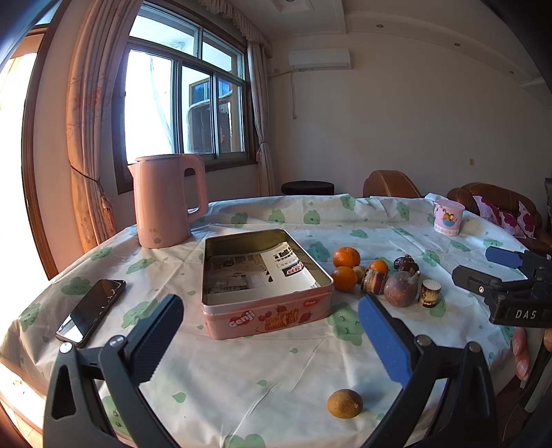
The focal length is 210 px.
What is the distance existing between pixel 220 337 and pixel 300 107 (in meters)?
2.787

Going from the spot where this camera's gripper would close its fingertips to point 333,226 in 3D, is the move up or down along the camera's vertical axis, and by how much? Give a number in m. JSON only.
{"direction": "up", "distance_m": 0.057}

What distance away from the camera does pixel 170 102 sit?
4.082 feet

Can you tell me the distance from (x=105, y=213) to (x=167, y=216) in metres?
0.617

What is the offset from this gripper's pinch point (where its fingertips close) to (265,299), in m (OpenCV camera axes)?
(-0.004, 0.029, 0.074)

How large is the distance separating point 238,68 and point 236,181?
1.525 metres

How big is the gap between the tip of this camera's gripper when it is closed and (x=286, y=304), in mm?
91

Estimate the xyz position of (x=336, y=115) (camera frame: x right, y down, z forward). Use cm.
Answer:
(82.8, -148.7, 220.8)

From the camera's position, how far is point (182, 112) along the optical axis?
1.371 meters

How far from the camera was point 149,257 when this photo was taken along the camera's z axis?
0.399 metres

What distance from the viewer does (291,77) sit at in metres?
2.191

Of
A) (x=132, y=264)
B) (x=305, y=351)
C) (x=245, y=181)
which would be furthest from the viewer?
(x=245, y=181)

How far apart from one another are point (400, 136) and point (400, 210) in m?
2.226

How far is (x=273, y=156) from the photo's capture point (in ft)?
8.521

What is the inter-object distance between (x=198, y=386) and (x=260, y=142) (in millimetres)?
2522

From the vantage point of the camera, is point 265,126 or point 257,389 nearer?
point 257,389

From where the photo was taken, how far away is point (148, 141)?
3.803 feet

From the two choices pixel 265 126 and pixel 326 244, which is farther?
pixel 265 126

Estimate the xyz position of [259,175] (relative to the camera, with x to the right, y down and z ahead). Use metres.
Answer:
(-0.129, -0.728, 2.491)

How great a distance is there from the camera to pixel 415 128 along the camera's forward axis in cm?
188.3

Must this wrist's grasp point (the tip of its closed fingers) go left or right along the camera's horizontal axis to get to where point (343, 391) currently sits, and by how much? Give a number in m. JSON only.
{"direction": "right", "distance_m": 0.058}

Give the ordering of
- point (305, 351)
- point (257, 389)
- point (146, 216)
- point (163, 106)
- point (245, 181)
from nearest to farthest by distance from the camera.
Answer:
point (257, 389) → point (305, 351) → point (146, 216) → point (163, 106) → point (245, 181)

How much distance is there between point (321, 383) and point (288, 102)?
2893 mm

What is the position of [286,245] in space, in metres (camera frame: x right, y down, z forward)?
(0.031, 0.017, 0.391)

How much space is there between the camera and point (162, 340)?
7.8 centimetres

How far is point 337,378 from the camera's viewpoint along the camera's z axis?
6.04 inches

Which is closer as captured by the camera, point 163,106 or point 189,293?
point 189,293
